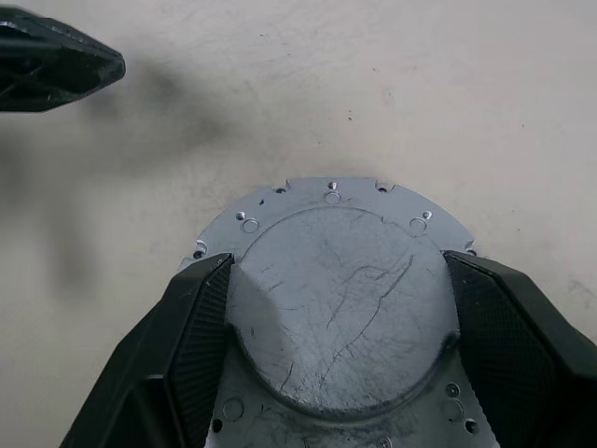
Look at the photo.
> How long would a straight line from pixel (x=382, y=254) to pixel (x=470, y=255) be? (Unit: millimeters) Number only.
22
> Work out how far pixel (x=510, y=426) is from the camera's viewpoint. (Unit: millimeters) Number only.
67
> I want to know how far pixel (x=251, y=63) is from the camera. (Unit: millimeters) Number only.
199
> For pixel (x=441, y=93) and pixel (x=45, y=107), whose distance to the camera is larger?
pixel (x=441, y=93)
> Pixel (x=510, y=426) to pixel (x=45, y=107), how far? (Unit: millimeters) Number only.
160
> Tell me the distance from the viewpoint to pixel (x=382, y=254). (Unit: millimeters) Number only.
99
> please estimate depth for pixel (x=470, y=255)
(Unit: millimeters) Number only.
95
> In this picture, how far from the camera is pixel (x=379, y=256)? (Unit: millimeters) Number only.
98
